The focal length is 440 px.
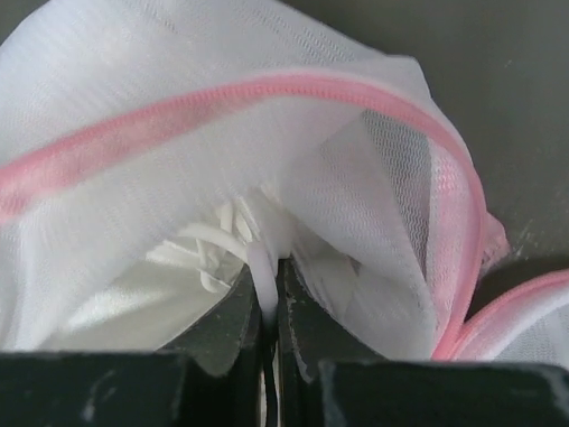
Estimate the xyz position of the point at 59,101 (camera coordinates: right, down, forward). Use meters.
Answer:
(-0.061, -0.031, 0.118)

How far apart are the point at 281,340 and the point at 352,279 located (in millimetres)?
56

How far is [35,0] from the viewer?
16.9 cm

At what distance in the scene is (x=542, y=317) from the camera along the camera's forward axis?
140 millimetres

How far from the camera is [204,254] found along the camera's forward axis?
0.465 ft

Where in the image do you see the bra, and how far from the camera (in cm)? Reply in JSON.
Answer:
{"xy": [137, 306], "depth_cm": 13.7}

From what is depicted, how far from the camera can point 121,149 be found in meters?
0.12

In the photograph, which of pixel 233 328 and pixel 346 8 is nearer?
pixel 233 328

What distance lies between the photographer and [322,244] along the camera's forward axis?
5.43 inches

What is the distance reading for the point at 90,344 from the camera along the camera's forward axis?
133mm

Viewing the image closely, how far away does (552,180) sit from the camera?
136 millimetres

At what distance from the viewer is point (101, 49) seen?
12.0 cm

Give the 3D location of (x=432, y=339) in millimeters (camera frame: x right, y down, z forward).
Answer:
(45, 38, 133)

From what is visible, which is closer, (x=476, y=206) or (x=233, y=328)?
(x=233, y=328)

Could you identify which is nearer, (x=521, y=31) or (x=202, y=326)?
(x=202, y=326)

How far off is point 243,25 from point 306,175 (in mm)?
47

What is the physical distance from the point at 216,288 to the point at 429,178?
0.08 metres

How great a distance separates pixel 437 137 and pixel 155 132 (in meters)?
0.08
